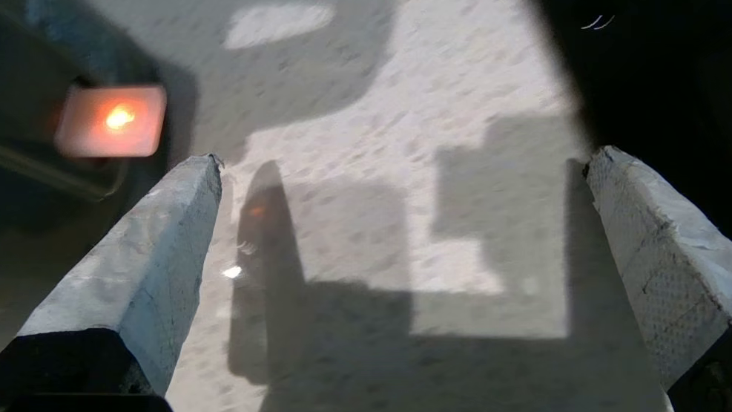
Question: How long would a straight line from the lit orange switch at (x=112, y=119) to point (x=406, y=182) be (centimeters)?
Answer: 8.0 centimeters

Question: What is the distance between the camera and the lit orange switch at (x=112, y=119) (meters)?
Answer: 0.116 meters

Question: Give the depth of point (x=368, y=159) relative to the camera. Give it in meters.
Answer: 0.147 meters

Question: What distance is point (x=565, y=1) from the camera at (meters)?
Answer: 0.145 meters

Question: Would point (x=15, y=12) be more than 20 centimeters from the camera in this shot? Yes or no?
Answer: No

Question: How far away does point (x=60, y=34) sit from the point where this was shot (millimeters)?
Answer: 118 millimeters

